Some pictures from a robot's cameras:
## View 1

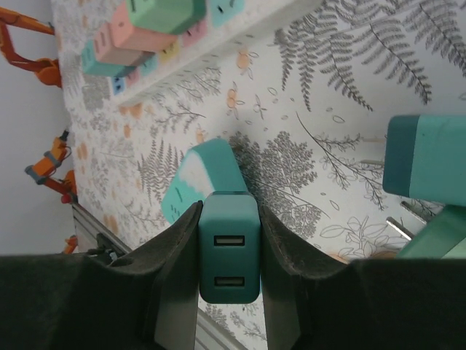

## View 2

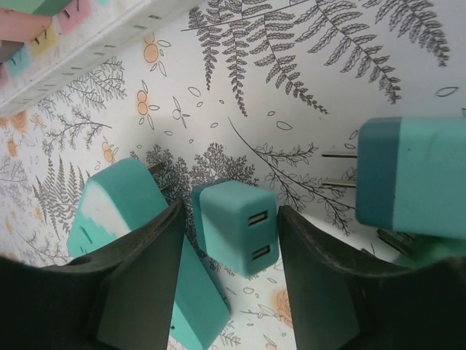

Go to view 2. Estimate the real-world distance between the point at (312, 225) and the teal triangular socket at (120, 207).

Going straight from the point at (312, 225) to the teal triangular socket at (120, 207) covers 10.7 cm.

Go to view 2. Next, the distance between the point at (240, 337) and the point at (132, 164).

The point at (240, 337) and the point at (132, 164) are 14.5 cm apart.

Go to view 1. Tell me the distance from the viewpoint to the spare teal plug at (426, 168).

The camera depth at the spare teal plug at (426, 168) is 13.4 cm.

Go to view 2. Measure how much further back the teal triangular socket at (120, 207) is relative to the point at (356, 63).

Along the viewing axis, the teal triangular socket at (120, 207) lies beyond the point at (356, 63) by 4.0 cm.

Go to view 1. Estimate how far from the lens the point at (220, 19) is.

The distance between the lens and the point at (220, 19) is 21.0 cm.

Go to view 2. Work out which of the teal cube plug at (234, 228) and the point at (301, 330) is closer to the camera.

Of the teal cube plug at (234, 228) and the point at (301, 330), the one in front from the camera's view is the point at (301, 330).

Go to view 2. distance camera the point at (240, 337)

The range from the camera to the point at (240, 337) is 20.7 cm.

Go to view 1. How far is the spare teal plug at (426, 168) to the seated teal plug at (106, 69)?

The distance separating the spare teal plug at (426, 168) and the seated teal plug at (106, 69) is roughly 30.1 cm.

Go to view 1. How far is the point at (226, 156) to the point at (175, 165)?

A straight line from the point at (226, 156) to the point at (175, 165) would be 13.2 cm long.

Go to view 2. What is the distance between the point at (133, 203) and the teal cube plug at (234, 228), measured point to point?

The 3D distance between the point at (133, 203) and the teal cube plug at (234, 228) comes to 6.8 cm.

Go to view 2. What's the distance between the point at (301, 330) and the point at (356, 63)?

The vector from the point at (301, 330) to the point at (356, 63) has a length of 10.8 cm.

